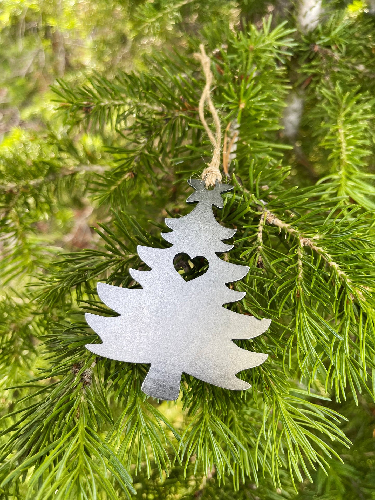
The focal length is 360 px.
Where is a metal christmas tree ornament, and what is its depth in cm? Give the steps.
Position in the image: (181, 308)
Edges: (162, 398), (217, 182)
Size in pixels = sqrt((217 - 162)^2 + (398 - 182)^2) = 223 px
Real size ≈ 9.8 cm
Depth = focal length * real size / size in pixels = 360 * 9.8 / 223 = 15.8 cm
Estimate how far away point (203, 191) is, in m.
0.181
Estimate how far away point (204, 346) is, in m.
0.156
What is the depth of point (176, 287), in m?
0.161
